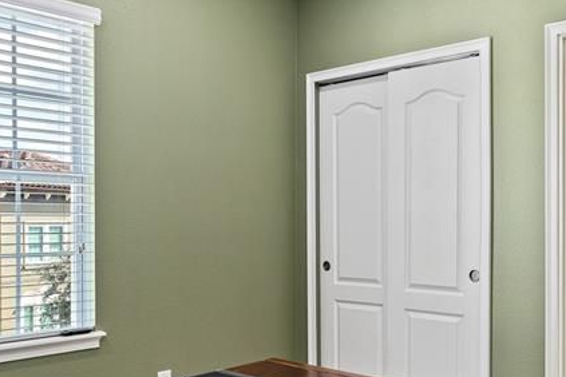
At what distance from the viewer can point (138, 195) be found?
354 centimetres

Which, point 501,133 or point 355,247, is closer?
point 501,133

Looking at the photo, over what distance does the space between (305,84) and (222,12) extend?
704 millimetres

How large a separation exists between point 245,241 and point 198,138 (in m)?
0.68

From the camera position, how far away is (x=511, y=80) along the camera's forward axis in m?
3.29

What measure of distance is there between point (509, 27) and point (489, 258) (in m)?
1.16

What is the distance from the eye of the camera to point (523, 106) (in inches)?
128

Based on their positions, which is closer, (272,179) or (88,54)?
(88,54)

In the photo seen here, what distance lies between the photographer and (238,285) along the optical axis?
3994 millimetres

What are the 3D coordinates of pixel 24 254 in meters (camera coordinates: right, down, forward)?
(-1.14, 0.30, 3.18)

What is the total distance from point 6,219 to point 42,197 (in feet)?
0.61

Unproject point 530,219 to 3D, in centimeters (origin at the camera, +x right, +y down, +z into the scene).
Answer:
(121, 15, 320)

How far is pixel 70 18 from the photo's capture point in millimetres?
3296

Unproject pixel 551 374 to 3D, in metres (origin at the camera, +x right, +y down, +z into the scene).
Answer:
(1.27, 0.88, 3.10)

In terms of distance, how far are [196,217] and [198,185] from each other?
6.9 inches

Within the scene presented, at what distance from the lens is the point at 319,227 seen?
426cm

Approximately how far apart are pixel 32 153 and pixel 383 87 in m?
1.90

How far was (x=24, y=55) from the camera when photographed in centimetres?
319

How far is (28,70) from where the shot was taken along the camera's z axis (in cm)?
320

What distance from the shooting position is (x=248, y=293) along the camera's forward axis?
4053mm

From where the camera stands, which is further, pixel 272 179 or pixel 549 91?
pixel 272 179
